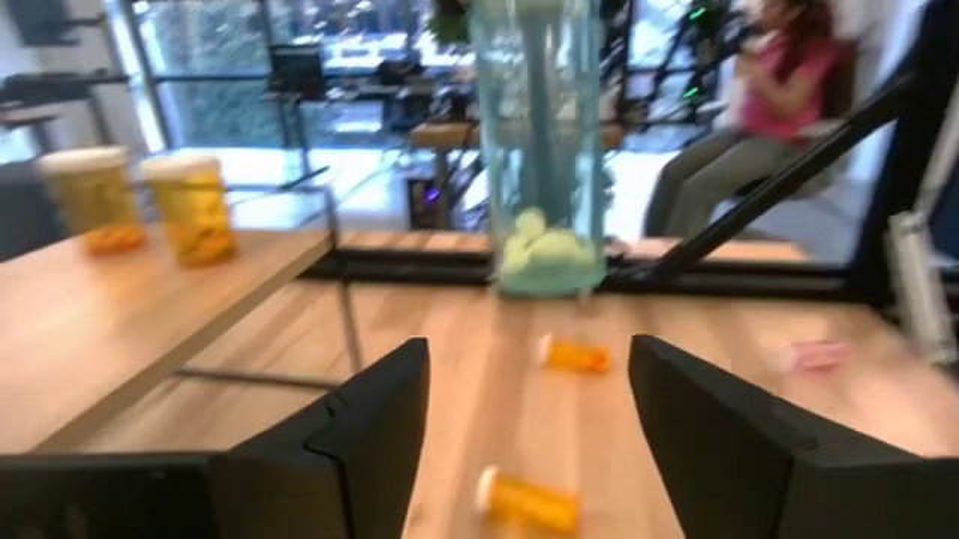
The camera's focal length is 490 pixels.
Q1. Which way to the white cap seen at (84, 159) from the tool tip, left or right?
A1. Left.

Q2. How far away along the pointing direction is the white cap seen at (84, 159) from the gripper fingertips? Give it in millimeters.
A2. 218 millimetres.

